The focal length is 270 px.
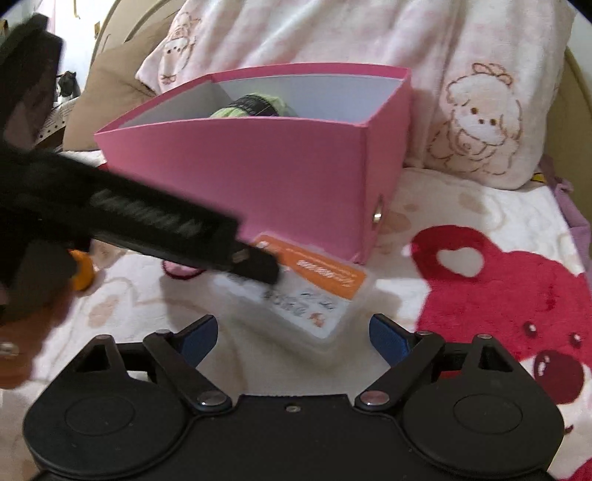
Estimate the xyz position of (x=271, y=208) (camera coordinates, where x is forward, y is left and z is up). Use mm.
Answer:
(198, 16, 38)

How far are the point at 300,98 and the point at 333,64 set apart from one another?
7.1cm

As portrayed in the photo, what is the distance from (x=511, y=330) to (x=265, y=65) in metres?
0.401

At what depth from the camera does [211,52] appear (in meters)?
0.355

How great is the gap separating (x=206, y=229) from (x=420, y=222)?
0.188 m

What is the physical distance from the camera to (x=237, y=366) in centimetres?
16.0

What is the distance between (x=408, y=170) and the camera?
0.966 ft

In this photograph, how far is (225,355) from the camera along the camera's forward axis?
166mm

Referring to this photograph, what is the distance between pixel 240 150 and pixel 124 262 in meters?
0.179

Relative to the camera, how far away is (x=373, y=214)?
0.183 m

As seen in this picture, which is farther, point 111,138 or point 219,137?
point 111,138

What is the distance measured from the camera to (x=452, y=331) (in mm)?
150

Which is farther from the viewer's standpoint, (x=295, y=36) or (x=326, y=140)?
(x=295, y=36)

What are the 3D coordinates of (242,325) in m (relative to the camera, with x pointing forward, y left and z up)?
(0.182, 0.034, -0.043)

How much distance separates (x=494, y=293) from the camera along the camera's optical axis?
160 millimetres

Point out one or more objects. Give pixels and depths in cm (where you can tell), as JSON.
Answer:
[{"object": "pillow", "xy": [369, 34], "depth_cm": 25.3}, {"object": "orange ball", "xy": [82, 272]}, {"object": "pink box", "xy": [258, 173], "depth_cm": 18.0}, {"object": "case", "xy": [315, 292], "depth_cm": 16.0}]

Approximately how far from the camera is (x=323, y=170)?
0.496 ft

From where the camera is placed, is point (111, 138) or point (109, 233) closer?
point (109, 233)
